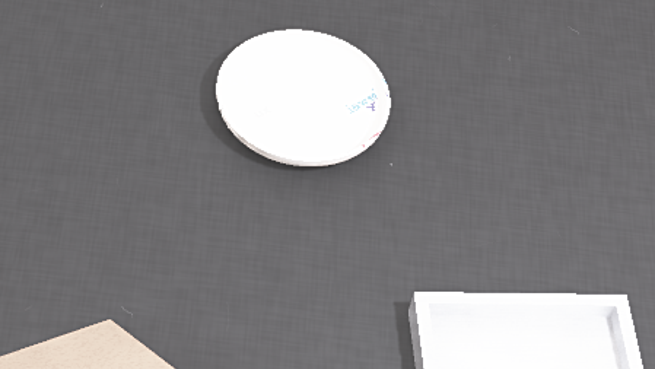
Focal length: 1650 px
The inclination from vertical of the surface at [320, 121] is 90 degrees.
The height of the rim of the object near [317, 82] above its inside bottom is 9 millimetres.
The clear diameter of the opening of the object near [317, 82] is 70 millimetres.
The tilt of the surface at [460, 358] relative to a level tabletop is 0 degrees.
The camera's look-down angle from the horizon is 51 degrees.
